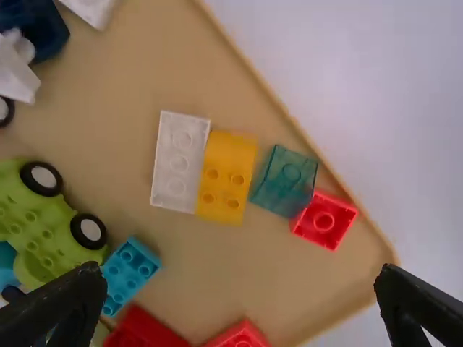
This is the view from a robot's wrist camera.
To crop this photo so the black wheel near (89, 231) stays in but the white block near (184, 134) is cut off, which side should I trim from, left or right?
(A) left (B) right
B
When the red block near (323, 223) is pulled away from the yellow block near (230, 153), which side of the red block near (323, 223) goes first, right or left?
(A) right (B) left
A
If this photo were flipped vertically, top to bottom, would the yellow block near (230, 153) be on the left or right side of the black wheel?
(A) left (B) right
B
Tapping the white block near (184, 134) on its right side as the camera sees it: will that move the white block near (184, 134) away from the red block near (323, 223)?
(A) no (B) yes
B
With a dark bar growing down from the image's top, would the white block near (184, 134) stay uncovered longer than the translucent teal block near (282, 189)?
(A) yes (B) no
B
